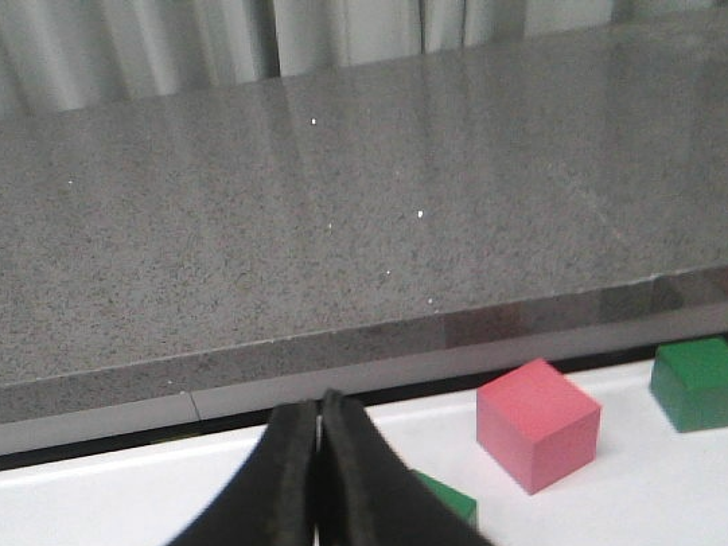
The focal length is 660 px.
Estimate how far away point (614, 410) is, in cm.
52.2
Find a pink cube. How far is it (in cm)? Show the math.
Position in the image: (538, 422)
Edge pixels: (511, 373), (567, 474)
Apparent size = sqrt((567 - 511)^2 + (474 - 373)^2) = 115 px
True size ≈ 8.0 cm
Distance from the camera = focal length * true size / apparent size = 660 * 8.0 / 115 = 45.9 cm
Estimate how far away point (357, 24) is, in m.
0.96
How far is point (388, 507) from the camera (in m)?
0.08
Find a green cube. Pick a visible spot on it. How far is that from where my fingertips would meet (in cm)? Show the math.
Where the fingertips would meet: pixel (314, 483), depth ≈ 11.6 cm
Green cube: pixel (697, 375), depth ≈ 47.7 cm
Forward = object depth - fingertip depth = 47.7 - 11.6 = 36.1 cm
Right of the fingertips ≈ 27.1 cm
Down from the fingertips ≈ 2.4 cm
Total distance = sqrt(forward^2 + right^2 + down^2) = sqrt(36.1^2 + 27.1^2 + 2.4^2) = 45.2 cm
